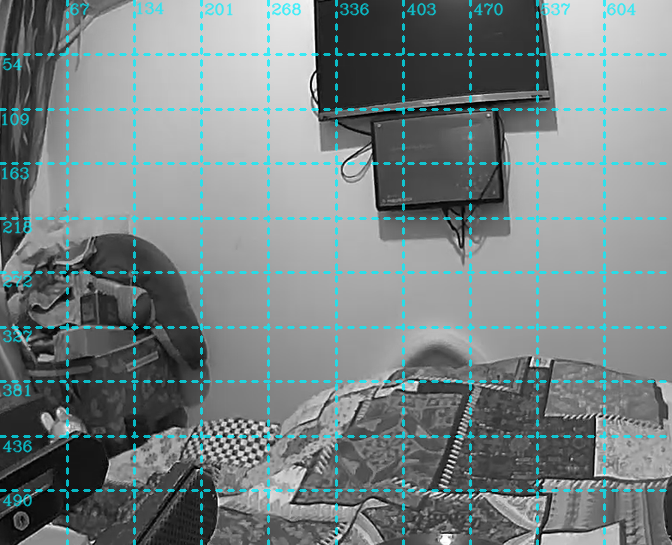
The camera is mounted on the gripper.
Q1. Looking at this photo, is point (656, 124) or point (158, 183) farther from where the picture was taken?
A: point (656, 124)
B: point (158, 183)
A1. B

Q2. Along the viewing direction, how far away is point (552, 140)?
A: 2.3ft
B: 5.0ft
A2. B

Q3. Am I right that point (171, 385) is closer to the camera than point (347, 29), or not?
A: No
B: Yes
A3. A

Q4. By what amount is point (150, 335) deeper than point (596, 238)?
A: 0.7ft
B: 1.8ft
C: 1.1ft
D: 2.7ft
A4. C

